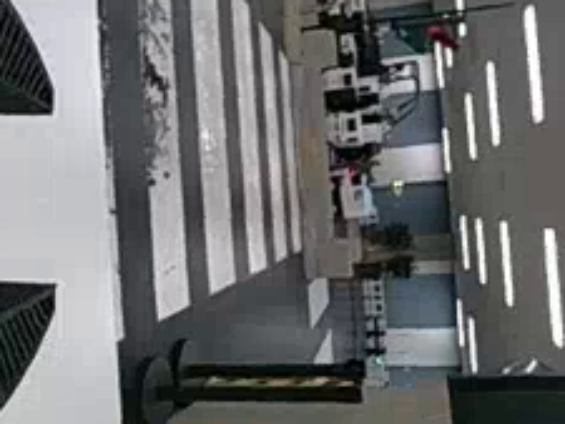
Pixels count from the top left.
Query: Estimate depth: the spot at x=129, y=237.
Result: roughly 2.23 m
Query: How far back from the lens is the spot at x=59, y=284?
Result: roughly 0.50 m
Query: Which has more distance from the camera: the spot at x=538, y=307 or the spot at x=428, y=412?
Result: the spot at x=538, y=307
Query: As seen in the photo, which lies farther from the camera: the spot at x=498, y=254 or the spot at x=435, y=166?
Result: the spot at x=435, y=166
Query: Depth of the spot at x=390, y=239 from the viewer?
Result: roughly 15.04 m
